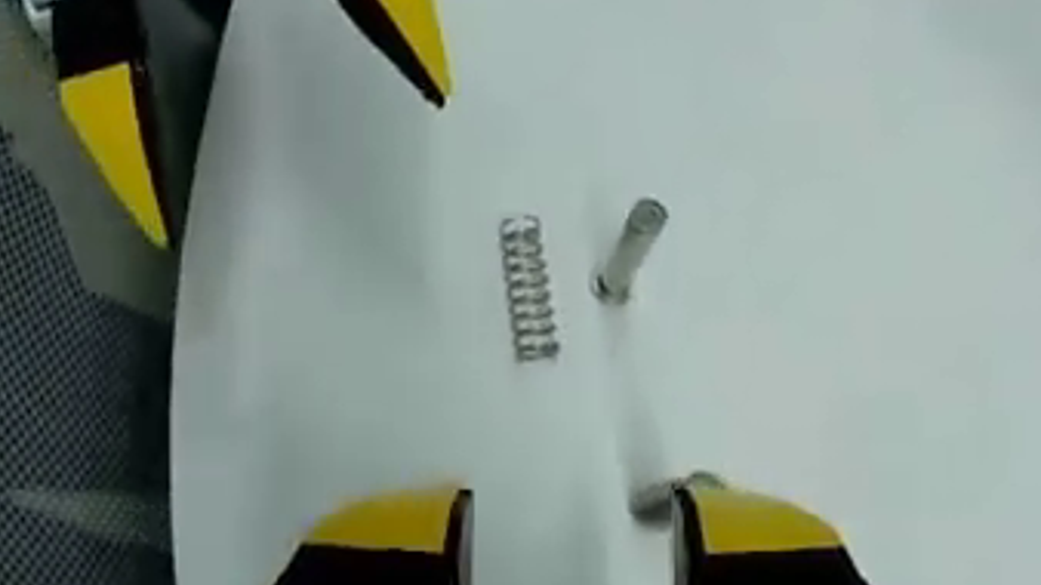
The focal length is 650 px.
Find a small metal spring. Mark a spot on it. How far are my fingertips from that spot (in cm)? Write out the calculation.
Where the fingertips would meet: pixel (567, 506), depth ≈ 12.5 cm
Small metal spring: pixel (518, 235), depth ≈ 24.8 cm
Forward = object depth - fingertip depth = 24.8 - 12.5 = 12.3 cm
Right of the fingertips ≈ -1.5 cm
Down from the fingertips ≈ -5.2 cm
Distance = √(forward² + right² + down²) = √(12.3² + (-1.5)² + (-5.2)²) = 13.4 cm
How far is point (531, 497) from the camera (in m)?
0.206
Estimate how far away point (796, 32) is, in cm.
33.0
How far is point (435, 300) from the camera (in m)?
0.238
